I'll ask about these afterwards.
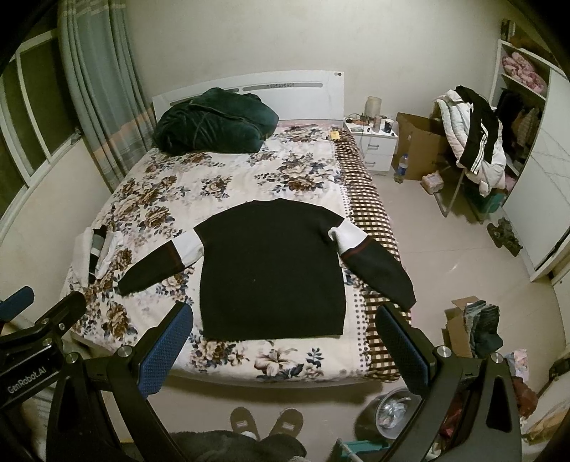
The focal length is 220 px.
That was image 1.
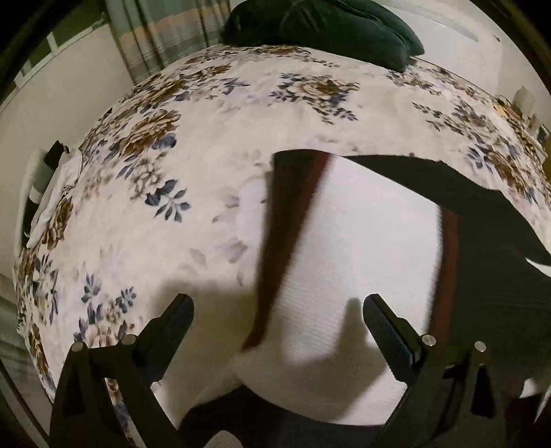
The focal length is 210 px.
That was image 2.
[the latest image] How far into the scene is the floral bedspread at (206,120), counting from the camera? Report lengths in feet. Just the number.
1.1

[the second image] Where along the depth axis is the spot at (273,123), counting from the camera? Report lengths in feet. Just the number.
1.0

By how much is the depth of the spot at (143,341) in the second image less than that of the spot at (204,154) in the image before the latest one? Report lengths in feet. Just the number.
4.3

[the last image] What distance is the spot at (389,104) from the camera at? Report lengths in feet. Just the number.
1.1

